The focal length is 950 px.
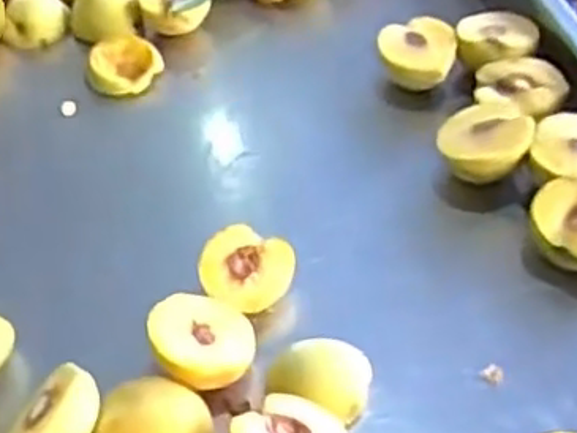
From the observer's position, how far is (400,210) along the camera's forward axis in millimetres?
690

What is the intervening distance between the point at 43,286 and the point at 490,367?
30.6 centimetres

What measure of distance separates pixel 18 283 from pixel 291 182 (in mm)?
213

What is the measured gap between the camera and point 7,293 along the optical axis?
0.652 meters

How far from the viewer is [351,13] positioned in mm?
890

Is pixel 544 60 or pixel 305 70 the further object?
pixel 305 70

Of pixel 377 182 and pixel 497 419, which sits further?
pixel 377 182

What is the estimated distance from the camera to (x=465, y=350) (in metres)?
0.604

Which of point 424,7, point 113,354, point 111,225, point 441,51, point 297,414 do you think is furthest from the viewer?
point 424,7

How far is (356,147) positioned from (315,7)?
213mm

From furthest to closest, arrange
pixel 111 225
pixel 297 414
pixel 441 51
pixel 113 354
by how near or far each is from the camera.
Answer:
pixel 441 51
pixel 111 225
pixel 113 354
pixel 297 414

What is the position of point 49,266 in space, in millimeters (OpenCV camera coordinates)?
(-170, 35, 667)

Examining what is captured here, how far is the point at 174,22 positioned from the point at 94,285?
0.907ft

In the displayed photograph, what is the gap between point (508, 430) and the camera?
1.823 ft

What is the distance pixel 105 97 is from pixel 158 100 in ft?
0.152

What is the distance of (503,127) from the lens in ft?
2.225

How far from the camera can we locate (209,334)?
0.570 m

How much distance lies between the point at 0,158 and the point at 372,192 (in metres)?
0.296

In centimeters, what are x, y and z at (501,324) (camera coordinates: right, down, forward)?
(13.7, 7.0, 61.4)

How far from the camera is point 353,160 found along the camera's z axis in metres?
0.729

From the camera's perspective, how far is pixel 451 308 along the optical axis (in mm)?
629

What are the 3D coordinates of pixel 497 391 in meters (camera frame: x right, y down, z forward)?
(0.127, 0.107, 0.580)

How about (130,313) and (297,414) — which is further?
(130,313)
